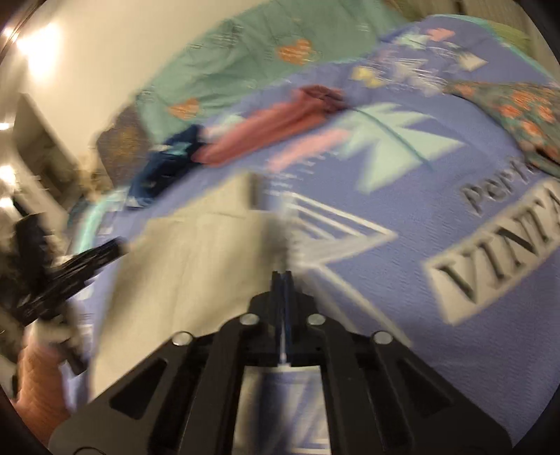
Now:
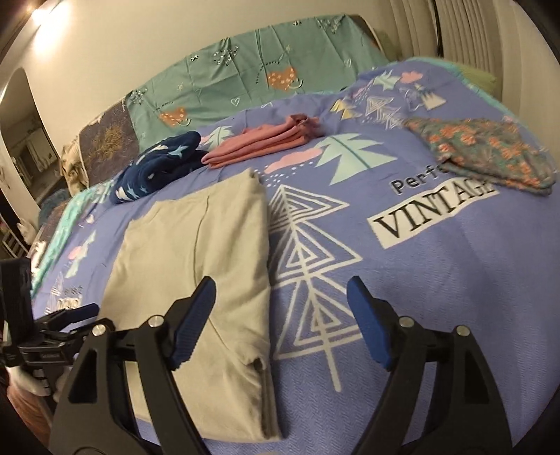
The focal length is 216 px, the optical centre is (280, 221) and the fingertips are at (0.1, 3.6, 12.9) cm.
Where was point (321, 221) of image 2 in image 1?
[352, 266]
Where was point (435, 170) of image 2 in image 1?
[522, 168]
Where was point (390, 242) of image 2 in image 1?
[462, 312]
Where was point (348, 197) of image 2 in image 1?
[394, 219]
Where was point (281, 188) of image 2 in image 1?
[292, 201]
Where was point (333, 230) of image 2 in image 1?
[371, 286]
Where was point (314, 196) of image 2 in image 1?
[341, 216]
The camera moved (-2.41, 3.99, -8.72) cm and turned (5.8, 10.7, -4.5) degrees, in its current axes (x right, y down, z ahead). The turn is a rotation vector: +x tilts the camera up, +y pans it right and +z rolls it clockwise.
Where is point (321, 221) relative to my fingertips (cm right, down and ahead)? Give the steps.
Match in image 1: (352, 266)
Lens distortion: small
Without the rotation = (352, 266) rotated by (-5.8, -10.7, 4.5) degrees = (306, 291)
Shift in y = 291 - 221 = 70 px
Pixels from centre = 291 - 221 = 70 px
Depth = (focal length * move down - pixels from centre * move ahead) / shift = (216 * 3.99 - 70 * (-8.72)) / 70 = (861.84 - (-610.4)) / 70 = 1472.24 / 70 = 21.0 cm
Right of the camera = (x - centre x) * depth / focal length = (321 - 280) * 21.0 / 216 = 4.0 cm
Down from the camera = (y - centre y) * depth / focal length = (221 - 221) * 21.0 / 216 = 0.0 cm
Offset = (right, down, depth) - fingertips = (4.0, 0.0, 21.0) - (0.1, 3.6, 12.9) = (3.9, -3.6, 8.1) cm
If I closed now, would that point be between the fingertips? no
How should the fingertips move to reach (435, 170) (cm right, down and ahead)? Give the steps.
Match in image 1: (522, 168)
Lens distortion: large, but it mostly cancels out here
Without the rotation = (522, 168) rotated by (-5.8, -10.7, 4.5) degrees = (446, 212)
Shift in y = 212 - 170 = 42 px
Pixels from centre = 212 - 221 = -9 px
Depth = (focal length * move down - pixels from centre * move ahead) / shift = (216 * 3.99 - (-9) * (-8.72)) / 42 = (861.84 - 78.48) / 42 = 783.36 / 42 = 18.7 cm
Right of the camera ~ 17.1 cm
Down from the camera ~ -5.6 cm
Offset = (right, down, depth) - fingertips = (17.1, -5.6, 18.7) - (0.1, 3.6, 12.9) = (17.0, -9.2, 5.8) cm
If I closed now, would that point be between the fingertips? no
